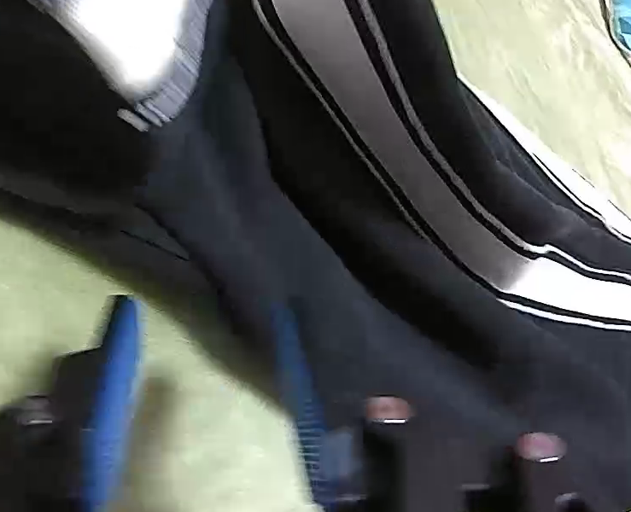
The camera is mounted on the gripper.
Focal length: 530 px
I want to know how far the surface at (86,200) is from the surface at (559,103). Use centimetres.
53.8 centimeters
Camera-wise, the surface at (522,465) or the surface at (469,261), which is closer?
the surface at (522,465)
Where along the depth axis is the surface at (39,508), counting from the camera (centimetres)?
6.1 centimeters
